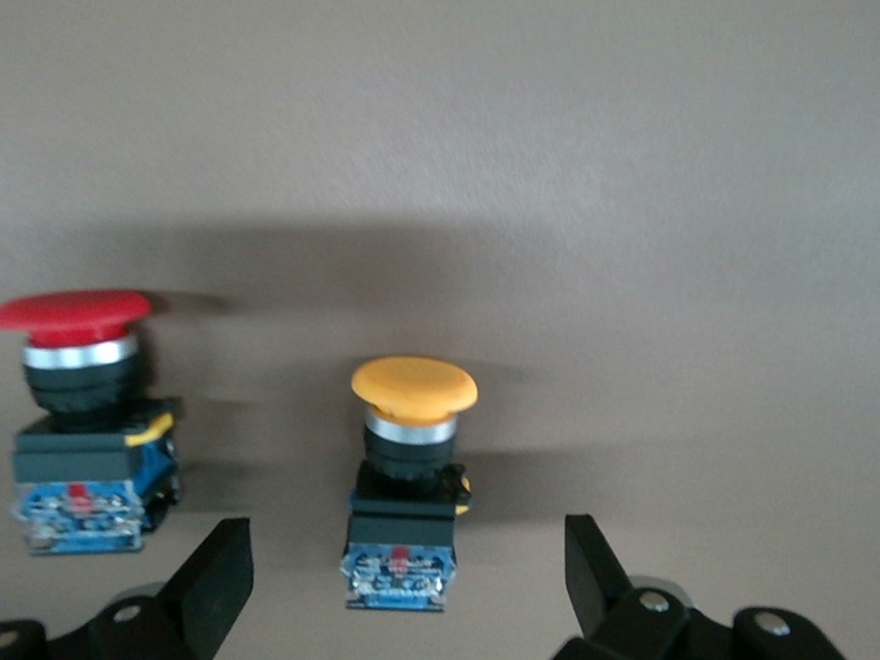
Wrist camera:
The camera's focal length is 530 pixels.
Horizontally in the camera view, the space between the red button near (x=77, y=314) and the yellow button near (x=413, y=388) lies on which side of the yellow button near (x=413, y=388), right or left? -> left
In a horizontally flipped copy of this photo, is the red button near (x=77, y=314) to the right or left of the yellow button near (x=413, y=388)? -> right
